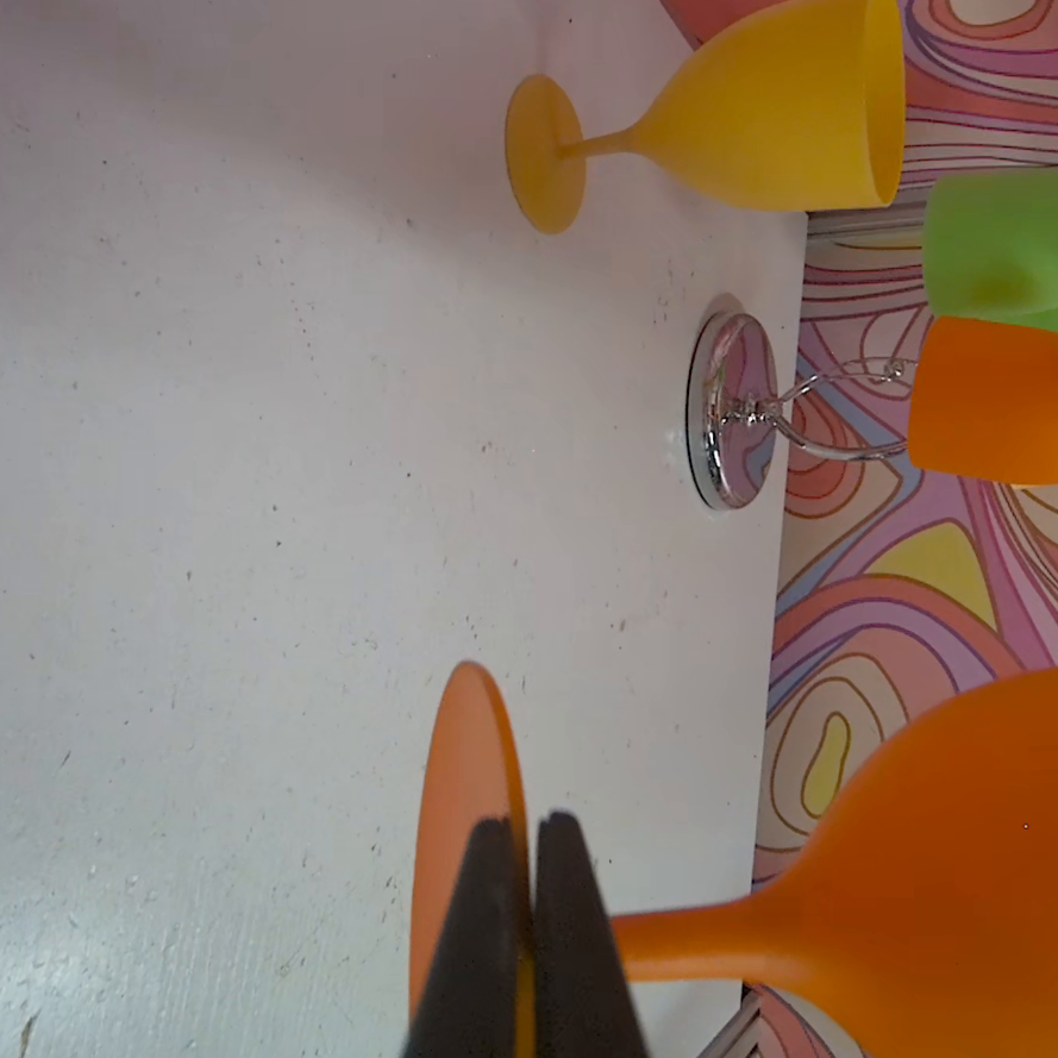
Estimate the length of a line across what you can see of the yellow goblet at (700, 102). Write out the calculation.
Physical size ≈ 18.3 cm
Opposite edges: (506, 119), (904, 86)
Size in the image = sqrt((904 - 506)^2 + (119 - 86)^2) = 399 px
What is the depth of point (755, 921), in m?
0.119
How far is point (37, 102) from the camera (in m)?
0.222
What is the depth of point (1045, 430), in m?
0.396
